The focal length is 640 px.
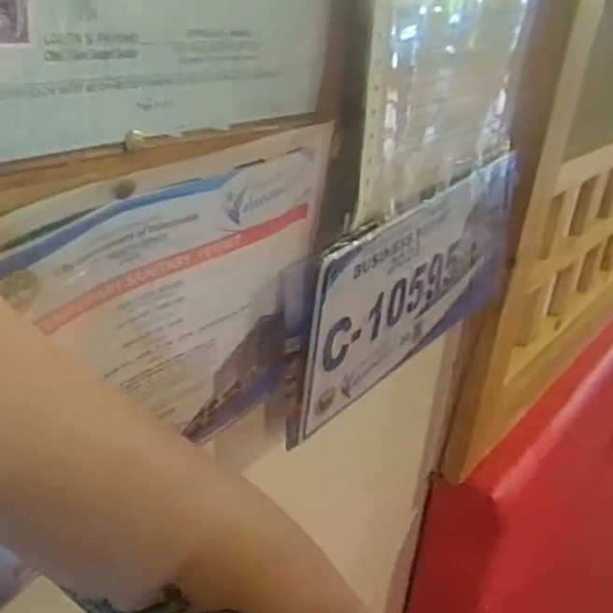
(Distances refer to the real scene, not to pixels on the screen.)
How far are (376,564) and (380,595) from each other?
0.126 ft

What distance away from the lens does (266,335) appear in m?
0.366

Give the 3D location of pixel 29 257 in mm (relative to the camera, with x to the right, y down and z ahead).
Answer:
(-97, -17, 223)

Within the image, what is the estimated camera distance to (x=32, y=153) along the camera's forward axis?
0.219 meters

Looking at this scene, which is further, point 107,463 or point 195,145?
point 195,145

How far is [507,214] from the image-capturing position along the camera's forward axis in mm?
560

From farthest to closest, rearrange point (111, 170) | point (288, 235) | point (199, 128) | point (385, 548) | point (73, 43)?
1. point (385, 548)
2. point (288, 235)
3. point (199, 128)
4. point (111, 170)
5. point (73, 43)

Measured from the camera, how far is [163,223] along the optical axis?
0.897 ft

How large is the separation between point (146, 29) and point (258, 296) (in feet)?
0.498

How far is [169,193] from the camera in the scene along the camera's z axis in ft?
0.883

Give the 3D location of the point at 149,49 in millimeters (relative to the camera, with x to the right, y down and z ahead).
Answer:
(-59, -96, 237)

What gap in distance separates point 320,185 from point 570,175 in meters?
0.609

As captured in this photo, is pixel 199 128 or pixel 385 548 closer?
pixel 199 128

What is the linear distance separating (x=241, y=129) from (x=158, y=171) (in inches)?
1.89

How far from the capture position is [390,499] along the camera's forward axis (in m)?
0.792

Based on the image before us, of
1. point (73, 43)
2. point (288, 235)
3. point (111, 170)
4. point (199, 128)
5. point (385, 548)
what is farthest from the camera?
point (385, 548)

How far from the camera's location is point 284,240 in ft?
1.118

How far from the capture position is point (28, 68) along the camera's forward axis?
0.205 metres

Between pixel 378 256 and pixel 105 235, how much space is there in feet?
0.631

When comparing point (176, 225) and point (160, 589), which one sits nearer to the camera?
point (160, 589)

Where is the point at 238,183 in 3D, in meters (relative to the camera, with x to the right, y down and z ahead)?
(-0.031, -0.057, 0.293)

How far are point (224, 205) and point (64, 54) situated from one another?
0.318 feet

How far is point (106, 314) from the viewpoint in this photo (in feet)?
0.887
